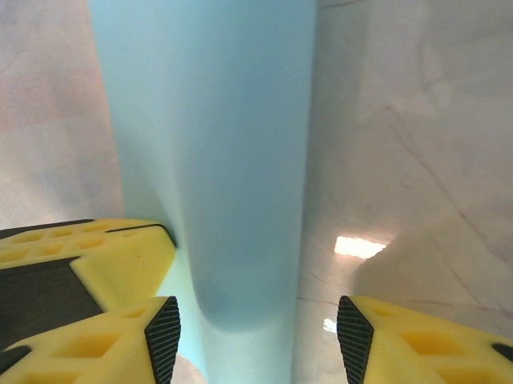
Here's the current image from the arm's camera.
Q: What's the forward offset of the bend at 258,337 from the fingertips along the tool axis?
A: around 0.8 inches
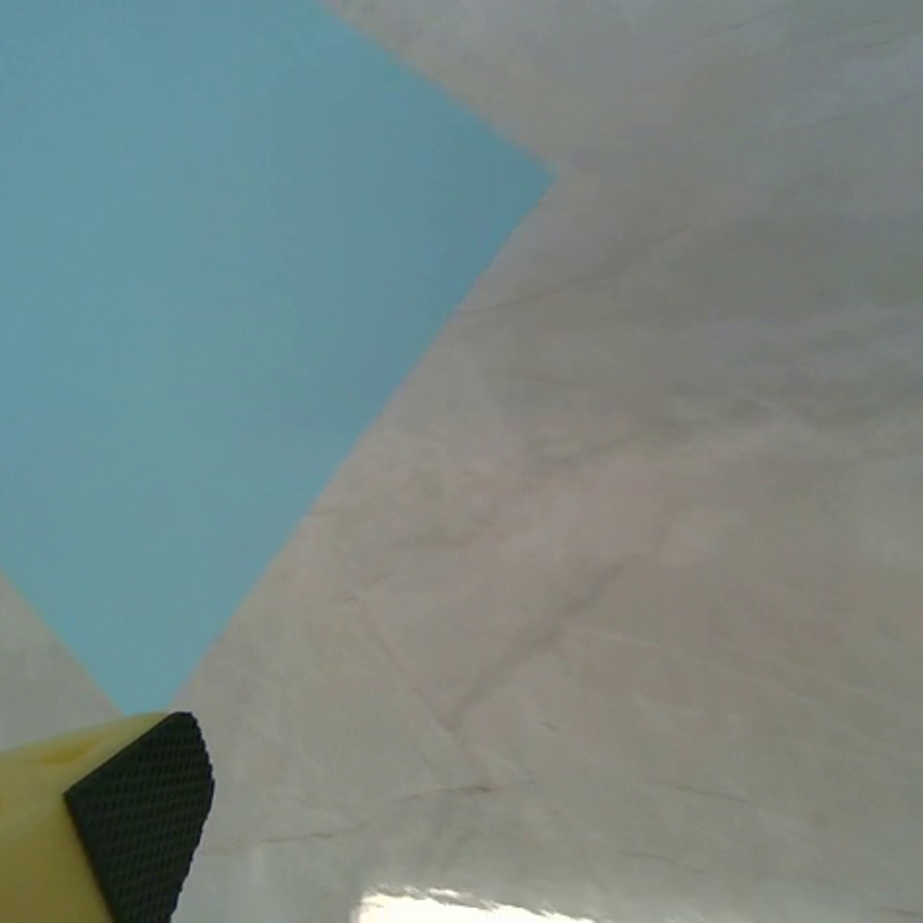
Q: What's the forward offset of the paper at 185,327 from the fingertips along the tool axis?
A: around 5.6 inches
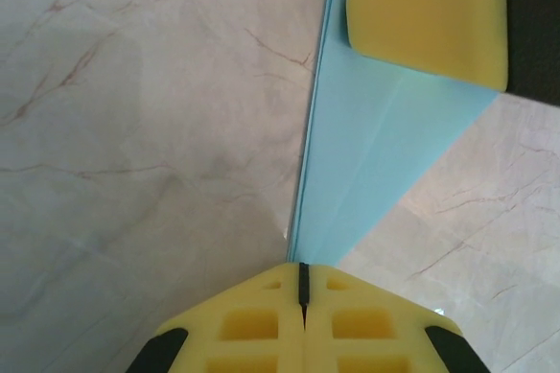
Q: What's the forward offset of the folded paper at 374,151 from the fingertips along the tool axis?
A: around 1.0 inches
